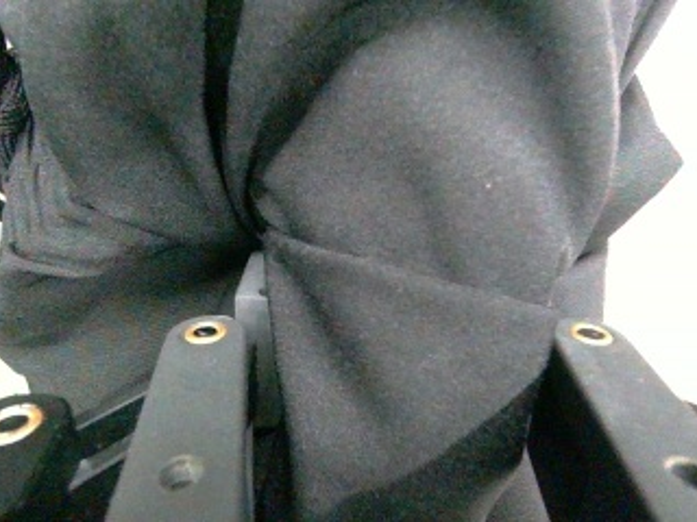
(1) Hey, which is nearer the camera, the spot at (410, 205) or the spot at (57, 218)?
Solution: The spot at (410, 205).
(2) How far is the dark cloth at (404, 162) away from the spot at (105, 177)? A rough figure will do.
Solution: 59 millimeters.
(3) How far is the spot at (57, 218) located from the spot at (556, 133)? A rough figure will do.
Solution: 100 millimeters.
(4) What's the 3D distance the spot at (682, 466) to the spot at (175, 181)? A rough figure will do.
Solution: 90 millimeters.
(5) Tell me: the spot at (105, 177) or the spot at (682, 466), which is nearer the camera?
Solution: The spot at (682, 466).
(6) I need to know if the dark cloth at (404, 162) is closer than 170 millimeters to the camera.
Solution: Yep.
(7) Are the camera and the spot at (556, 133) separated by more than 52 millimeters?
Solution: Yep.
